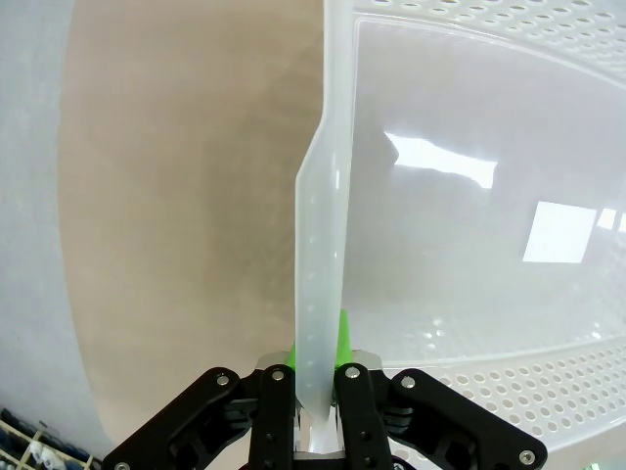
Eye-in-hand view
So how far is pixel [183, 341] from the thin white wall at [319, 246] (centimetres)? Digits only.
Answer: 14.6
is the camera less than 6 cm away from the thin white wall at [319, 246]
True or false?
Answer: False.
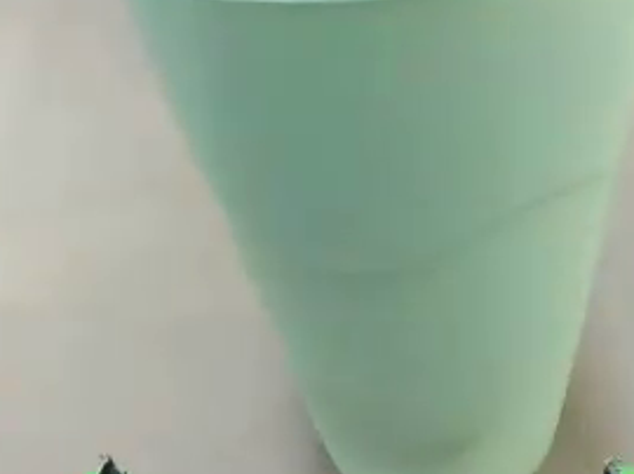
So how far is the cup at [395, 116] from pixel [88, 400] (centimetres)? Digits only.
Answer: 18.3
is the camera less than 20 cm away from the cup at [395, 116]
True or false?
Answer: True.
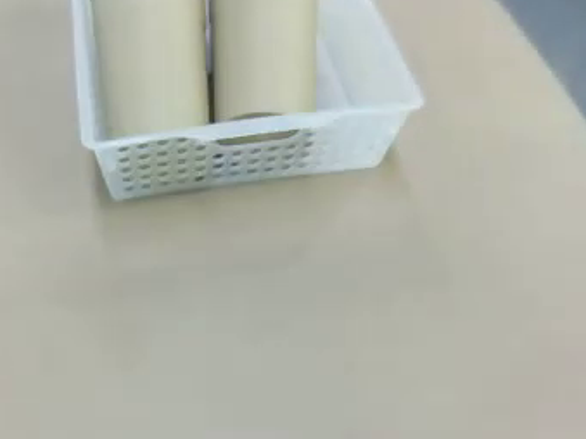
So how far is the basket at [249, 156] from pixel [263, 415] (centimetres)? Digits only.
Answer: 16.3
is the camera less than 80 cm away from pixel [564, 241]
True or false?
Answer: True.
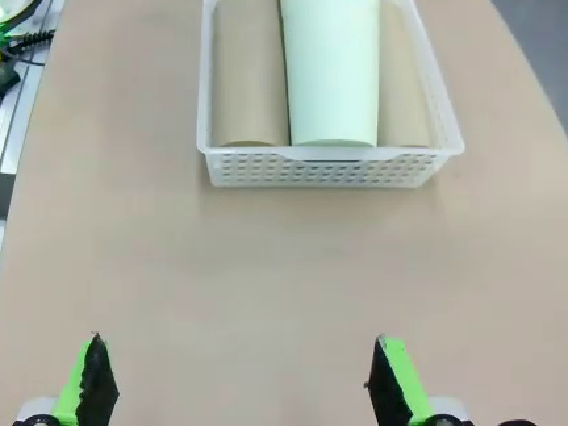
So how far is the basket at [317, 172] from the mint cup at [330, 42] (centimetres)? Digits only.
Answer: 10.6
is the camera less than 100 cm away from pixel [1, 213]
True or false?
Answer: True.
